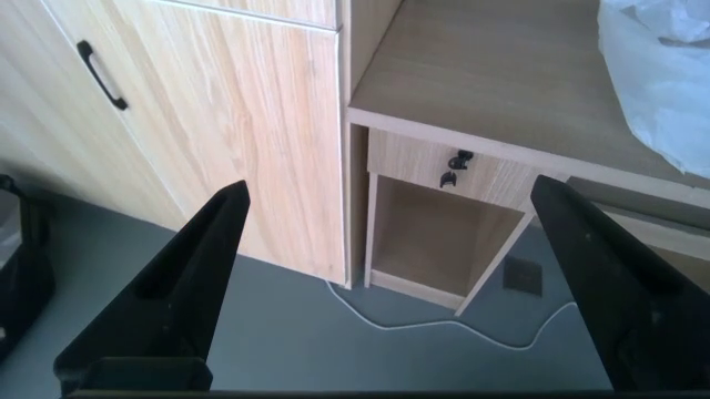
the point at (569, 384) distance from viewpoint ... 36 inches
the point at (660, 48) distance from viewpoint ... 17 inches
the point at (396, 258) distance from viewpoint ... 38 inches
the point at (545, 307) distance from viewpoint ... 40 inches
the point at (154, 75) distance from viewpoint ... 21 inches
